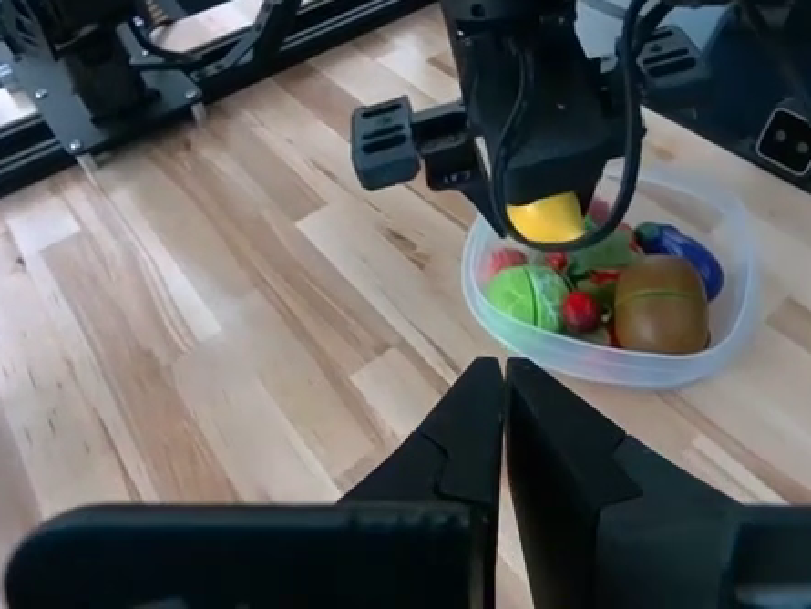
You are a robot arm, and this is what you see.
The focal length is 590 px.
> Determine if the red strawberry located at (x=582, y=309) is positioned left of the end effector. Answer yes or no.
no
> Compute the distance along the gripper's forward axis from the finger tips to the red strawberry located at (x=582, y=309).
22.2 centimetres
